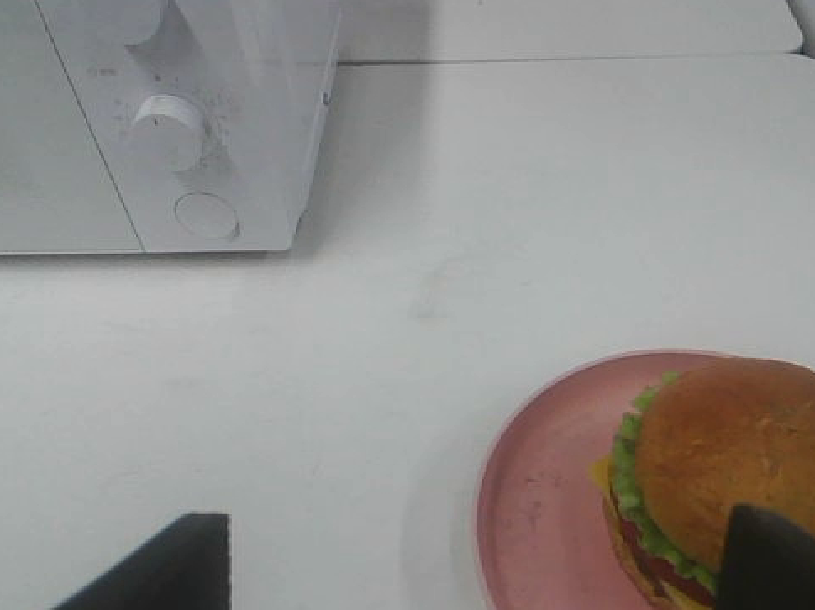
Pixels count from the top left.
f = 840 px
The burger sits 0.312 metres from the camera.
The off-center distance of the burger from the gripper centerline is 0.110 metres to the right.
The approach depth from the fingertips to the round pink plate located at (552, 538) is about 0.241 metres.
